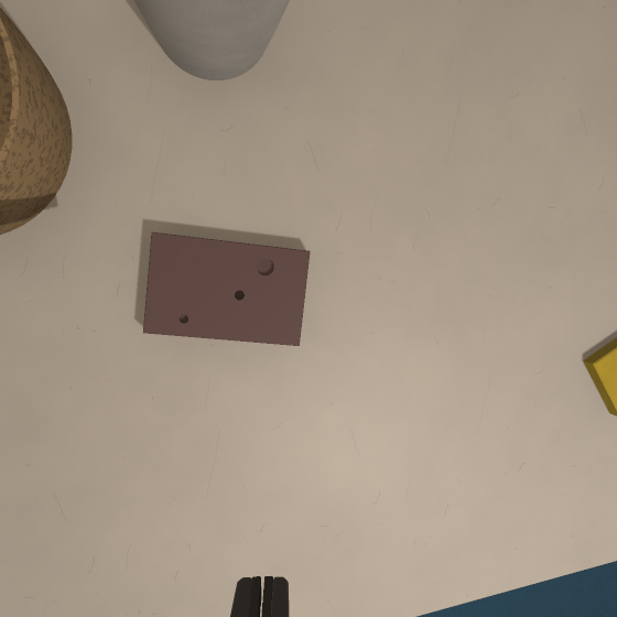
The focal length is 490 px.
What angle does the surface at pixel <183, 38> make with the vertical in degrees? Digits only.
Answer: 4
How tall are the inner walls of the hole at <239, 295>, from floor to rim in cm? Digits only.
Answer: 1
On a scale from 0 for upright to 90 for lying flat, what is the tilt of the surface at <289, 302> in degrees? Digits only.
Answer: 90
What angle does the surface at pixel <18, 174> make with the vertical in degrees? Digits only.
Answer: 1
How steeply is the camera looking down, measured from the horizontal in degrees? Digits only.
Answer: 78
